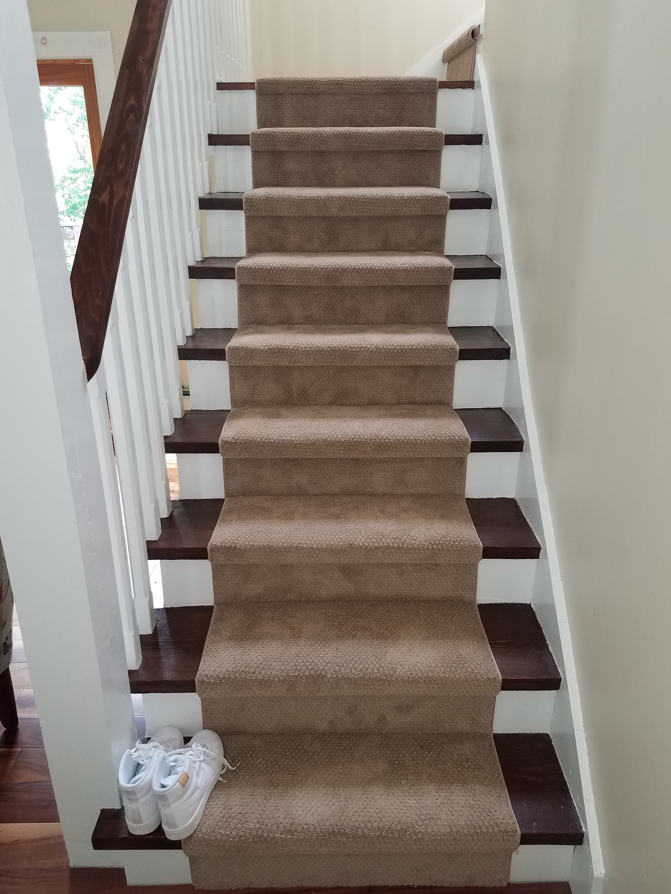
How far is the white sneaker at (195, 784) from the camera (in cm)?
151.5
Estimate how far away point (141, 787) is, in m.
1.486
